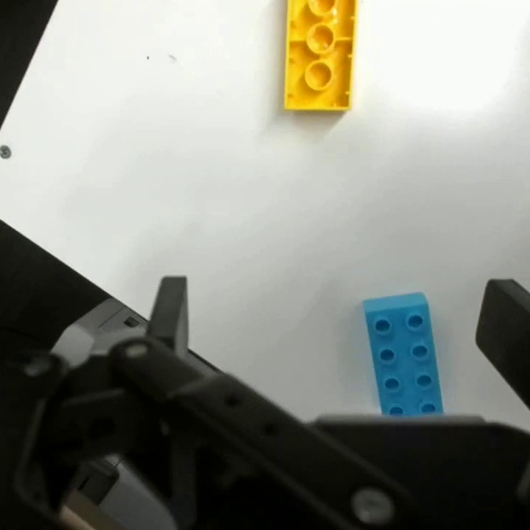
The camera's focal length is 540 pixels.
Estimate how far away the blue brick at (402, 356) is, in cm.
26.6
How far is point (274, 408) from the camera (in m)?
0.089
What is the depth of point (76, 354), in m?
1.061
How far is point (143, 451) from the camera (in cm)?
11.4
